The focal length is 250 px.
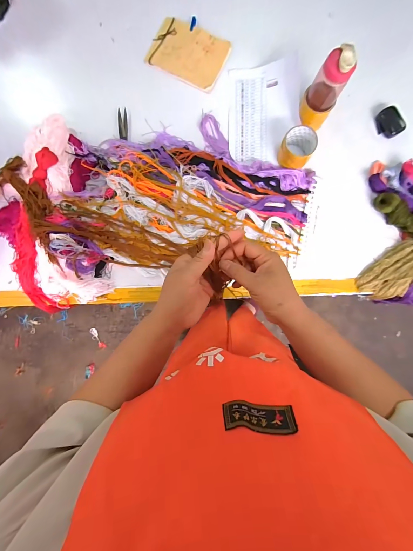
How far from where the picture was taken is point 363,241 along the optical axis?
689 millimetres

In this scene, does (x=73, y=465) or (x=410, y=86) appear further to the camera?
(x=410, y=86)

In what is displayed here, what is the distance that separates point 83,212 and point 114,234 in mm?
91

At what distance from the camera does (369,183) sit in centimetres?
68.1

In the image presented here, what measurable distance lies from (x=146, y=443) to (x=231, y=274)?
211 millimetres

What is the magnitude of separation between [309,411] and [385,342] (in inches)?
58.19

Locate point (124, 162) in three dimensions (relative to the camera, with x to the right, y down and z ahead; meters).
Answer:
(-0.217, -0.300, 0.653)

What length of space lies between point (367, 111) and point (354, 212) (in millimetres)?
290

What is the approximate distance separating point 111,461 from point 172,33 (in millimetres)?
991

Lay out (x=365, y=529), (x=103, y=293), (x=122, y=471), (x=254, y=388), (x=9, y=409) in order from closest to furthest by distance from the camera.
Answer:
(x=365, y=529) → (x=122, y=471) → (x=254, y=388) → (x=103, y=293) → (x=9, y=409)

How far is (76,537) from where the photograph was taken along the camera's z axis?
0.15 meters

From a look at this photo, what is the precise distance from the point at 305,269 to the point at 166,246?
384 millimetres

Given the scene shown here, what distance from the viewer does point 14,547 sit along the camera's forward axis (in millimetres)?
149

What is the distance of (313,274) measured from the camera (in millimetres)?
676

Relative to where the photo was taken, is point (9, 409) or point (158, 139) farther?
point (9, 409)

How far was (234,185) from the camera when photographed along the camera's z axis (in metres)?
0.65

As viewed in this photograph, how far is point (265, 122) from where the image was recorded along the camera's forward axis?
69.8cm

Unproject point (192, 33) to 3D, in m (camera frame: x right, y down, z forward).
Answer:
(-0.041, -0.697, 0.706)

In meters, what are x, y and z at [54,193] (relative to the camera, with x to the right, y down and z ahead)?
(-0.386, -0.209, 0.625)

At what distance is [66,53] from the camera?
2.389 ft

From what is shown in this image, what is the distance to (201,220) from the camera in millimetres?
629

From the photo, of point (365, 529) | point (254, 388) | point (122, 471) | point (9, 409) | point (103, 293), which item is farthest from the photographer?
point (9, 409)

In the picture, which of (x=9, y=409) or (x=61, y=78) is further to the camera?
(x=9, y=409)
